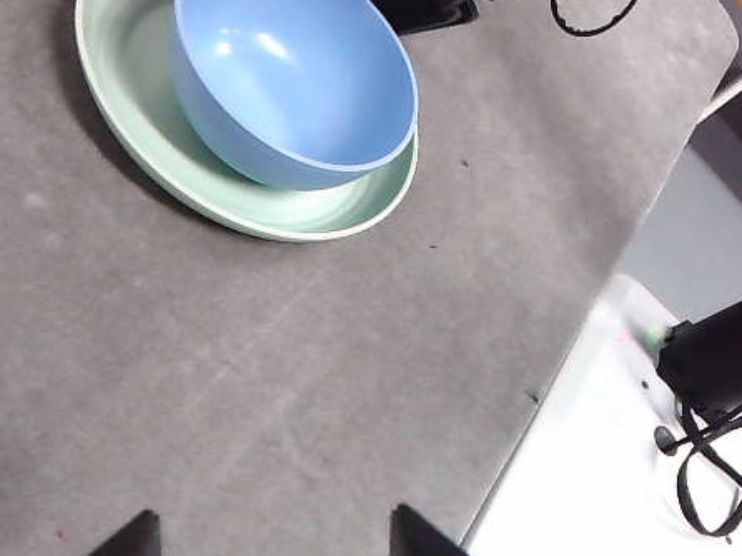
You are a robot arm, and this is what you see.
1. To keep away from the green plate at column 123, row 10, should the gripper head left or head right?
right
2. Horizontally in the image, is the green plate at column 123, row 10 on the left or the right of the blue bowl at column 293, row 77?
left
3. If the gripper moves 20 centimeters straight forward, do its fingertips overshoot the position level with the blue bowl at column 293, row 77?
no
4. Determine whether a 60 centimeters forward translation of the gripper leaves the fingertips short of the point level with the green plate at column 123, row 10.
no
